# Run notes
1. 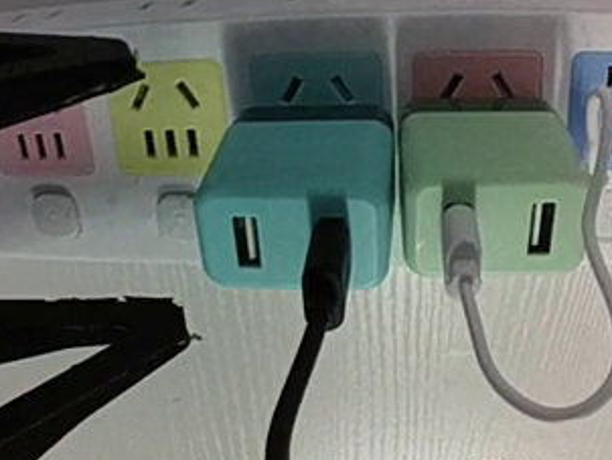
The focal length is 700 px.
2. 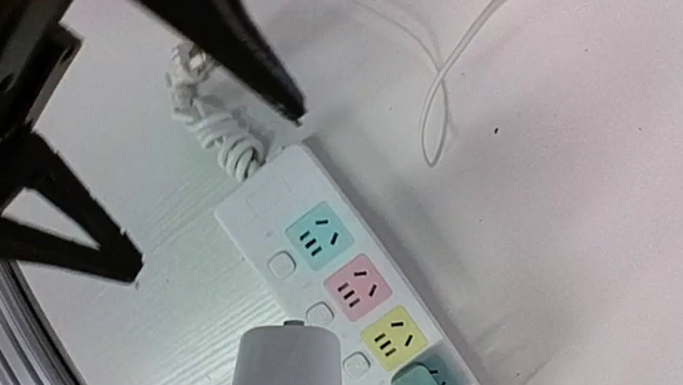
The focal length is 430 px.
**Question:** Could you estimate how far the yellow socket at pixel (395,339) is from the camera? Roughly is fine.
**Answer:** 272 millimetres

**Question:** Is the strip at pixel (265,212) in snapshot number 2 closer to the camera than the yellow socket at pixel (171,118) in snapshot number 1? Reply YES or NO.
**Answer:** NO

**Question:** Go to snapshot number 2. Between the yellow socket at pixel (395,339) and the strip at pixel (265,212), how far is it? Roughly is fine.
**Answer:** 120 millimetres

